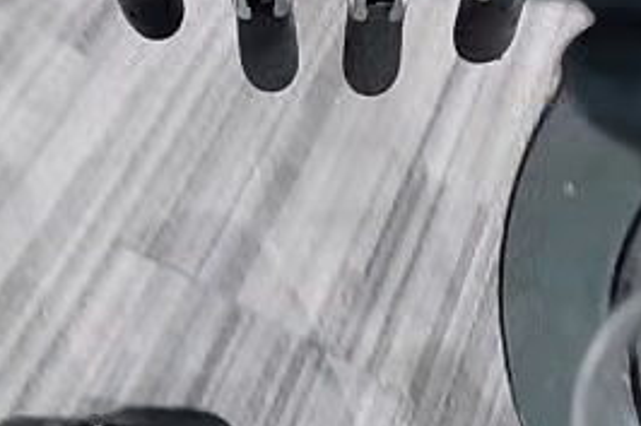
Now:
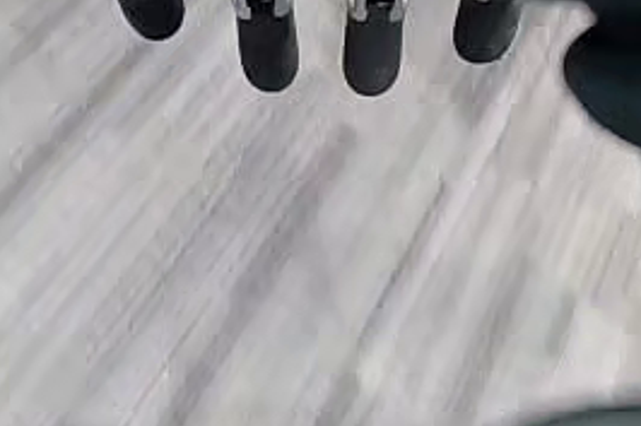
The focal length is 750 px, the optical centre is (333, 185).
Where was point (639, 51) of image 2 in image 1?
on the gripper
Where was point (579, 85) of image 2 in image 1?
on the gripper
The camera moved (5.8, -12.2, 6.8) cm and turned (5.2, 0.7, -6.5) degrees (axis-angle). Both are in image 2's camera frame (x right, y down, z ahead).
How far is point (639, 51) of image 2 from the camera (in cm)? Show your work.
Match in image 1: it moves with the camera, so can't triangulate
Depth ≈ 6.8 cm
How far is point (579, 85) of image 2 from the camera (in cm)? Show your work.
Match in image 1: it moves with the camera, so can't triangulate
Depth ≈ 7.6 cm
